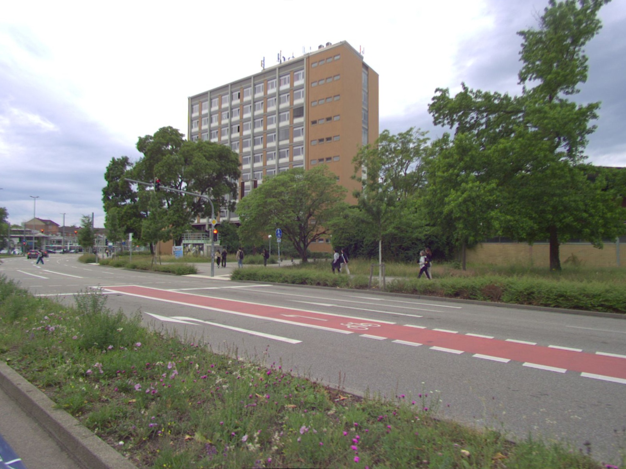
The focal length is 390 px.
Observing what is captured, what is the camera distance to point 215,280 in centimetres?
2358

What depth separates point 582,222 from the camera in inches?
884

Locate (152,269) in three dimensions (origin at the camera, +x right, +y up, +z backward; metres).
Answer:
(-13.96, -2.96, -33.00)

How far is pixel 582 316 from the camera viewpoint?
11.5 m

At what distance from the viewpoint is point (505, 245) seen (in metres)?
32.4

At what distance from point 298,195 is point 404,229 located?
901 cm

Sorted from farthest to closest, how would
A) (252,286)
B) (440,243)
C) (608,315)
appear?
(440,243) > (252,286) > (608,315)

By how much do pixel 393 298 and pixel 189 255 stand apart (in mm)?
40077

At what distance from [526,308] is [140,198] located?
51578mm

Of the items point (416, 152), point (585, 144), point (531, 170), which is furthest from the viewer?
point (416, 152)

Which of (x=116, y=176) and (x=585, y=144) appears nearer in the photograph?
(x=585, y=144)

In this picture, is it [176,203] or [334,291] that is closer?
[334,291]

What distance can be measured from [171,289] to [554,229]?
71.3 feet

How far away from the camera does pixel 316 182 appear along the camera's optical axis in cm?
2936

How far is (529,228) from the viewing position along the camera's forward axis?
69.0 ft

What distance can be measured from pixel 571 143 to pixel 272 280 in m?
16.6

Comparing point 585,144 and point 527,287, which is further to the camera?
point 585,144

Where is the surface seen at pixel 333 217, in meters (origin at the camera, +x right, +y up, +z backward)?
(1.51, 1.29, -29.56)

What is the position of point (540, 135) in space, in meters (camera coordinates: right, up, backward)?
(12.06, 5.12, -21.56)

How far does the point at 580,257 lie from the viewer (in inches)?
1171

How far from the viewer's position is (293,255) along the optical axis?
56.4 meters

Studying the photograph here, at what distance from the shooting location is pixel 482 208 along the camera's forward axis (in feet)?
66.1

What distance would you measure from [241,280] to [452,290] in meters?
11.9
